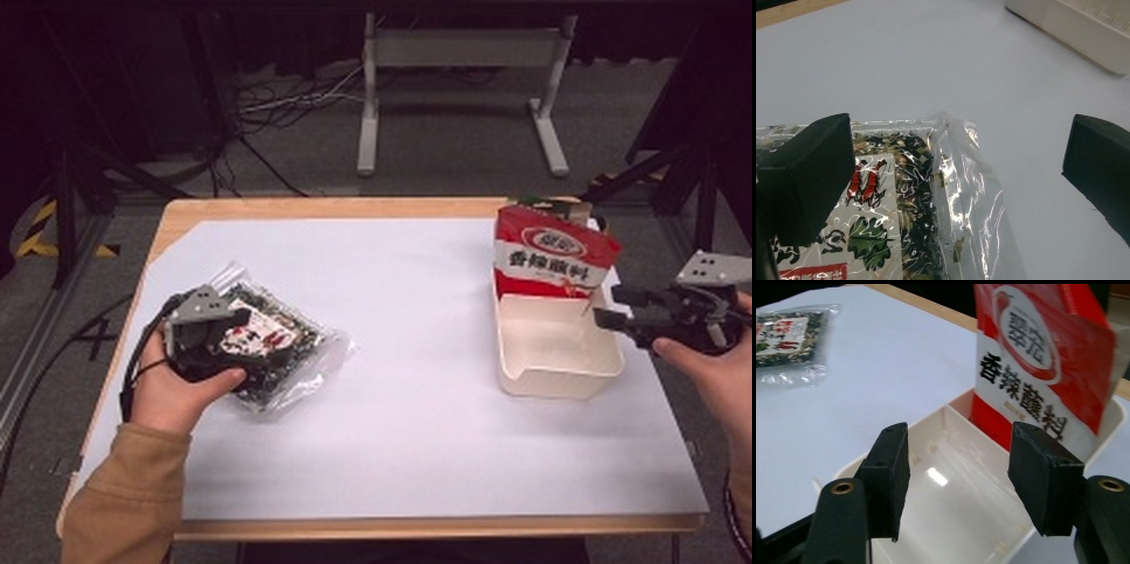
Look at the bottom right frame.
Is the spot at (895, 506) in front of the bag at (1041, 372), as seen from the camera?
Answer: yes
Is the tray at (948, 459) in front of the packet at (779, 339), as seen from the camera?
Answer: yes
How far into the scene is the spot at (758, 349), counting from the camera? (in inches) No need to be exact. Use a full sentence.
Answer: In camera coordinates, the spot at (758, 349) has a depth of 16 in.
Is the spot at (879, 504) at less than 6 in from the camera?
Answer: yes
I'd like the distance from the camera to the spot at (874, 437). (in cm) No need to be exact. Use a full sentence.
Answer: The camera sees the spot at (874, 437) at a depth of 31 cm.
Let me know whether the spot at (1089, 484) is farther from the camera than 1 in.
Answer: yes
